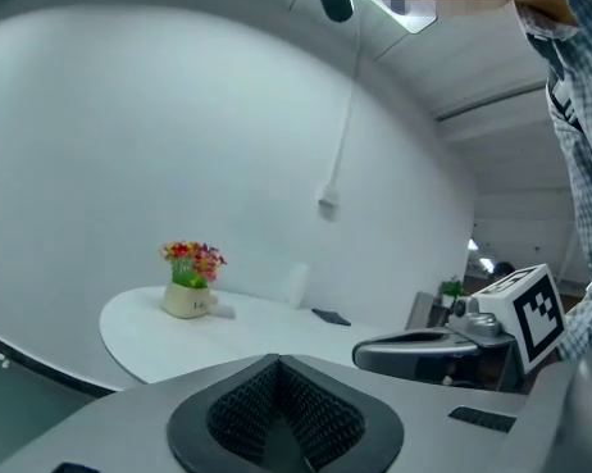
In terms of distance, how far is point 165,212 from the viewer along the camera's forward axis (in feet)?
2.24

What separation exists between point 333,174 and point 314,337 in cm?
79.3

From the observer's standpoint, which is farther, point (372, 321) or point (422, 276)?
point (422, 276)

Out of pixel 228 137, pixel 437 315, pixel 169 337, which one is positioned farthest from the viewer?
pixel 437 315

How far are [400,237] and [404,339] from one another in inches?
47.53

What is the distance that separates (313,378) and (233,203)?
0.80m

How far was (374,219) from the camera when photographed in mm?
1122

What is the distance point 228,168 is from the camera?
79.0cm

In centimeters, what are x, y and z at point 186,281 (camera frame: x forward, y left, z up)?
(40.8, 26.1, -10.4)

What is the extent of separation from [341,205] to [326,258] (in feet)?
0.95

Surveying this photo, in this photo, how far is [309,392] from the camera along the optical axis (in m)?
0.07

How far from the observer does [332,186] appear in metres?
0.97

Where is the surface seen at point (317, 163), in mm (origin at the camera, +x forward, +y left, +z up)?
(967, -110, 371)

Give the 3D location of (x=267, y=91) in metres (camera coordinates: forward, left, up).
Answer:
(0.859, 0.126, 0.730)

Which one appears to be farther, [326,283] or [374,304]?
[374,304]

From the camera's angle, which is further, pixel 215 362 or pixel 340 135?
pixel 340 135

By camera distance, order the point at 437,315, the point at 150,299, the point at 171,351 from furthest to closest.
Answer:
the point at 437,315
the point at 150,299
the point at 171,351

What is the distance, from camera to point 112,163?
582 mm

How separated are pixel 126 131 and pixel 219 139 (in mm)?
416

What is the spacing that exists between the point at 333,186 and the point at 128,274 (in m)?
1.05

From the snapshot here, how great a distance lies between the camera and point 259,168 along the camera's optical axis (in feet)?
2.78

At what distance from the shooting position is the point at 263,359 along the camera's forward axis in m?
0.10

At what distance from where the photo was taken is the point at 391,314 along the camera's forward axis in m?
1.20
